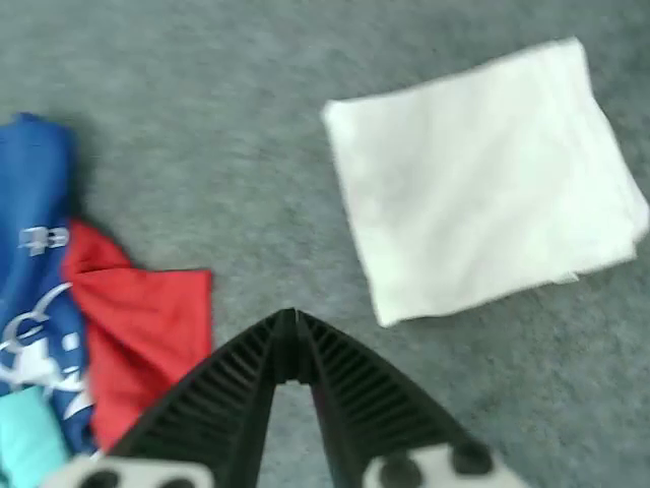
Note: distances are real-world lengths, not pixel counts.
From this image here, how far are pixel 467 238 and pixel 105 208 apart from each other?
0.856 ft

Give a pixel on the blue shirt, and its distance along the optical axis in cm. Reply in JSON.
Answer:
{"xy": [36, 174], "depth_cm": 31.0}

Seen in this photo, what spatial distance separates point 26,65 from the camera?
0.37 m

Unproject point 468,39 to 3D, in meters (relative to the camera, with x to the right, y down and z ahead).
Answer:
(0.103, -0.146, 0.327)

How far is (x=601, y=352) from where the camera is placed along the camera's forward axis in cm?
28.5

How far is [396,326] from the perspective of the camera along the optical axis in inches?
11.91

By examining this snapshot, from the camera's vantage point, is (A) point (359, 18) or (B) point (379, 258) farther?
(A) point (359, 18)

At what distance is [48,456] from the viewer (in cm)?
26.8

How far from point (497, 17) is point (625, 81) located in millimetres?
97

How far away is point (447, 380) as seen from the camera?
0.29 m

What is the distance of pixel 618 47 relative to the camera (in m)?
0.31

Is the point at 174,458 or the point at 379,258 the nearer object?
the point at 174,458

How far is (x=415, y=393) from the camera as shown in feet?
0.31

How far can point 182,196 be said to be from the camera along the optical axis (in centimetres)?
33.6

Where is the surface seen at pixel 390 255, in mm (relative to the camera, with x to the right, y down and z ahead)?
(44, 7, 303)

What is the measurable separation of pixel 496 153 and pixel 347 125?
0.10 m

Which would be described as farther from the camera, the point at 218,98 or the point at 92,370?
the point at 218,98

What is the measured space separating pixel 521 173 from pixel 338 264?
0.438ft
